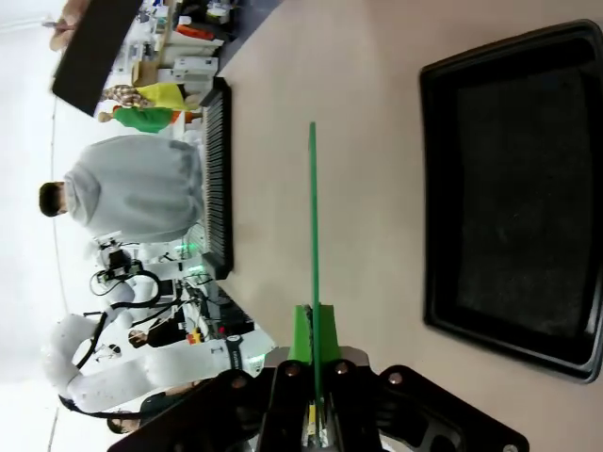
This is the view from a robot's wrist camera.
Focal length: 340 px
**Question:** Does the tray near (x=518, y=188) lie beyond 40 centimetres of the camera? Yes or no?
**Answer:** no

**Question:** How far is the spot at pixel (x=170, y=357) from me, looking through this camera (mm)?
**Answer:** 847 millimetres

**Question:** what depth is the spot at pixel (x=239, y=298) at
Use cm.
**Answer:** 78.4 centimetres

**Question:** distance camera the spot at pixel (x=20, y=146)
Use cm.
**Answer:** 357.2 centimetres

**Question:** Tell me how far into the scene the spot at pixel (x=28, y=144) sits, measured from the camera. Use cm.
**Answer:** 365.7 centimetres

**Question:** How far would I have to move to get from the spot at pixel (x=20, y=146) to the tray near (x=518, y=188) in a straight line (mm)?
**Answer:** 5575 millimetres

